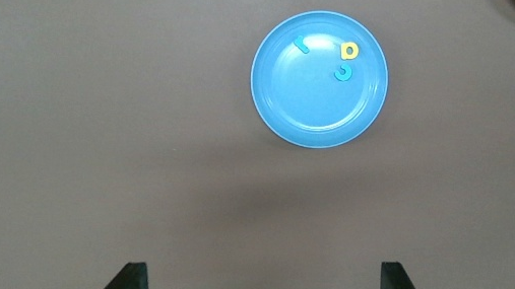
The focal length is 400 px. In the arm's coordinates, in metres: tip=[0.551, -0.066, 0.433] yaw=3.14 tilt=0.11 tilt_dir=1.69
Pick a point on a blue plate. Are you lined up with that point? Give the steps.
Blue plate: at (308, 109)
Spot straight below the gripper: (279, 106)
Gap right in the image ≈ 0.042 m
Gap up in the image ≈ -0.004 m
Image right, in the arm's axes = (cos(yaw), sin(yaw)) = (cos(3.14), sin(3.14)) = (-1.000, 0.002)
Image up, in the arm's axes = (-sin(yaw), cos(yaw)) = (-0.002, -1.000)
Move = gap right * image right + gap up * image up = 0.042 * (-1.000, 0.002) + (-0.004) * (-0.002, -1.000) = (-0.042, 0.004) m
Target = tip + move = (0.551, -0.066) + (-0.042, 0.004) = (0.509, -0.062) m
Distance to move = sqrt((-0.042)^2 + 0.004^2) = 0.042 m
Lined up (within 0.02 m)? 0.042 >= 0.02, so no
